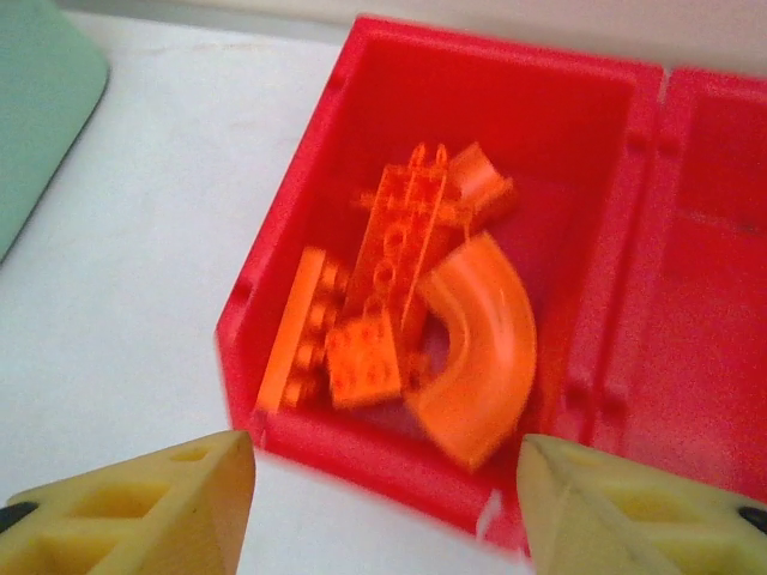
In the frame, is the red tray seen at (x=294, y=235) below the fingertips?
no
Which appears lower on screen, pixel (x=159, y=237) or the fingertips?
the fingertips
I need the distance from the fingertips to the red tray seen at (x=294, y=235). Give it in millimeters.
103 mm
